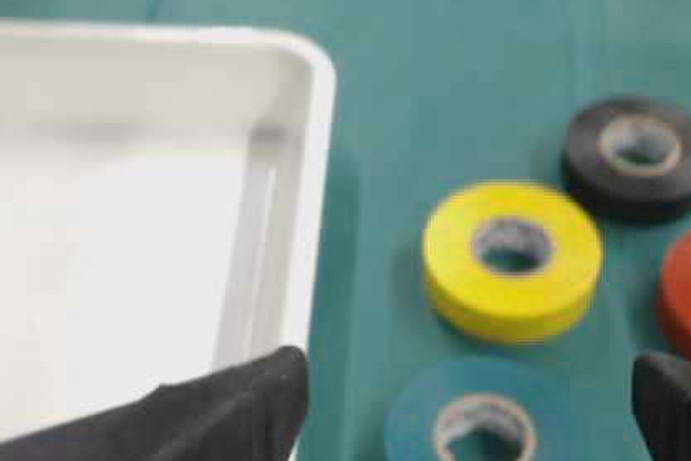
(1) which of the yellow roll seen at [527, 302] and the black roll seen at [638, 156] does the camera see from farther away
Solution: The black roll.
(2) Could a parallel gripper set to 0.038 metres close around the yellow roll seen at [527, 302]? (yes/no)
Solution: No.
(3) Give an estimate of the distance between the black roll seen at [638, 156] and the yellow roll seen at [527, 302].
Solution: ~119 millimetres.
